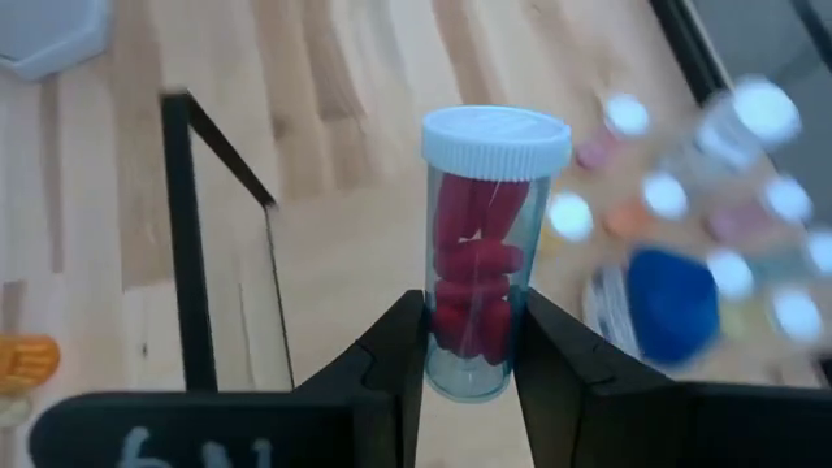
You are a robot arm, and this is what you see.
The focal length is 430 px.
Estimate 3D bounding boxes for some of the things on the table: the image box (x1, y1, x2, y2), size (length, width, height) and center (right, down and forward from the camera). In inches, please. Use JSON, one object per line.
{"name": "white plastic container", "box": [706, 177, 812, 244], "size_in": [1.2, 1.0, 2.5], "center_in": [9.2, -0.5, 11.6]}
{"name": "small white-capped bottle", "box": [575, 94, 650, 170], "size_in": [4.9, 1.2, 2.4], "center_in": [6.6, -4.3, 12.6]}
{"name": "orange plastic object", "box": [603, 198, 656, 240], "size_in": [1.5, 0.7, 2.0], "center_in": [6.3, -0.4, 11.7]}

